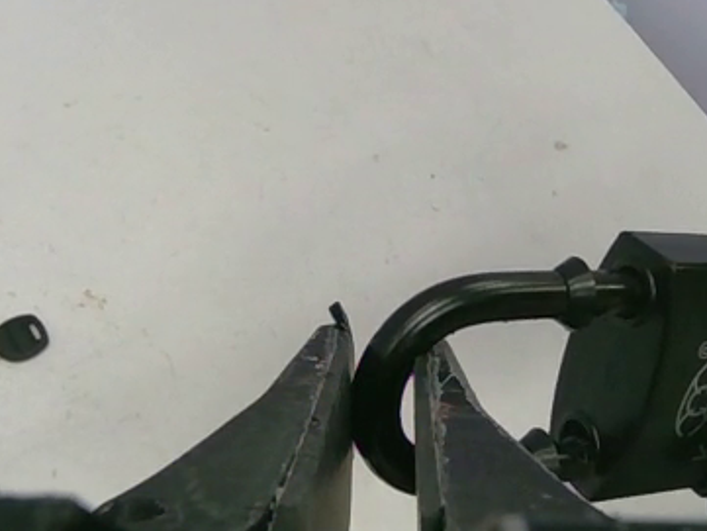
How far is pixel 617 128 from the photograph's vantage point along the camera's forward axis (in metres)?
0.745

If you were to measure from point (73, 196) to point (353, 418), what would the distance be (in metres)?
0.476

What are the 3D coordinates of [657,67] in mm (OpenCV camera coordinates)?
(296, -193, 802)

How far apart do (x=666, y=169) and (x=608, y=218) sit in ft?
0.315

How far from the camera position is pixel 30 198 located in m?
0.557

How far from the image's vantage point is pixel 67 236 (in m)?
0.553

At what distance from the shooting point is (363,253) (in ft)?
1.988

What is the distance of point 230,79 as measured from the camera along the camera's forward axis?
2.133 feet

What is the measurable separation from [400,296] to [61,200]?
0.766ft

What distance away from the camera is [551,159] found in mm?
701

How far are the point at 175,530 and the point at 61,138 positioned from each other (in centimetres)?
55.9

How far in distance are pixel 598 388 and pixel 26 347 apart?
0.421 metres

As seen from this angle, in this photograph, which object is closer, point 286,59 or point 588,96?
point 286,59

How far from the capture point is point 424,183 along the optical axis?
25.65 inches

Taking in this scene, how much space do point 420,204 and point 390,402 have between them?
0.516 m

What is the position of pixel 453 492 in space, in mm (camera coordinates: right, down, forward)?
(9, 21, 79)

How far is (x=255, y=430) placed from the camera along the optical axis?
0.327 ft

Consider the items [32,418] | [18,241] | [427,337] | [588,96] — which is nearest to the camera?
[427,337]

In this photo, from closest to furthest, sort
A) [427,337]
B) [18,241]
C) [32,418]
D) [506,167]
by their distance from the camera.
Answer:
[427,337] → [32,418] → [18,241] → [506,167]

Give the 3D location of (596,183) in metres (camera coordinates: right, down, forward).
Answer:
(0.206, -0.069, 0.702)

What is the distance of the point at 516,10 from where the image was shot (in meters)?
0.784

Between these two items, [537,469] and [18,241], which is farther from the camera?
[18,241]
